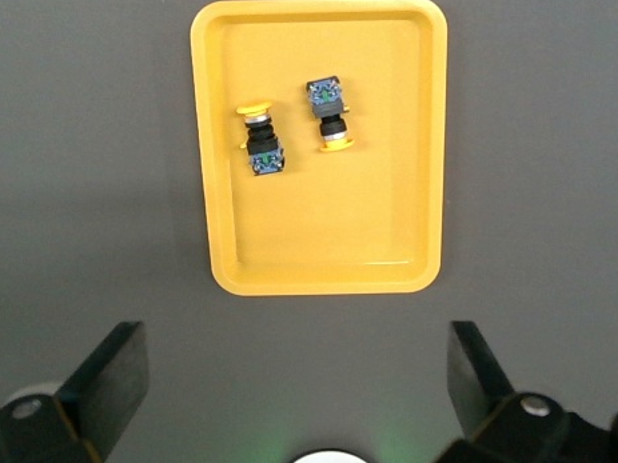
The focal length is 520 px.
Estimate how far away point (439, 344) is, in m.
0.656
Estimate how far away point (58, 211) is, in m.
0.619
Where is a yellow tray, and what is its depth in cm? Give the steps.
Location: (346, 222)
Edges: (201, 149), (444, 142)
Size in the image = √((444 - 201)² + (149 - 142)²) = 243 px
True size ≈ 26.6 cm
Depth = focal length · true size / size in the image = 520 · 26.6 / 243 = 56.9 cm
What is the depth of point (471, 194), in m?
0.605
